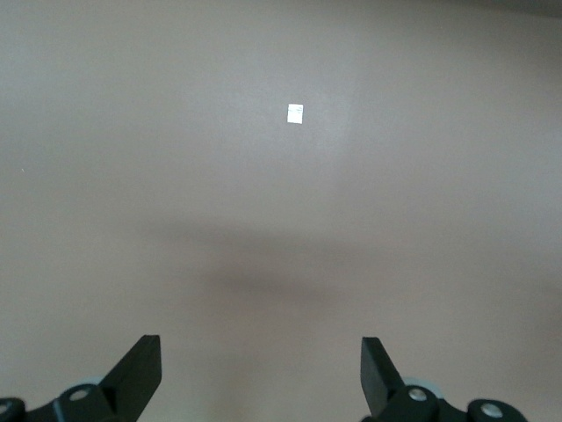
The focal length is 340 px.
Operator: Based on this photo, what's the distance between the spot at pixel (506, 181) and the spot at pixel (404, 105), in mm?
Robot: 222 mm
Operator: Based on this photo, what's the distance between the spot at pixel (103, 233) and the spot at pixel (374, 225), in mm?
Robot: 481 mm
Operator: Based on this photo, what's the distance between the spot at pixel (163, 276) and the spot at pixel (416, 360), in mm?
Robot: 495 mm
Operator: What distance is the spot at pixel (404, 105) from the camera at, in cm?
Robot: 56.4 cm
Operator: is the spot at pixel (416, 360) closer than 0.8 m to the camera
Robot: Yes
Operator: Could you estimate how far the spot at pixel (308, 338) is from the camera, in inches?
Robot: 24.8 in
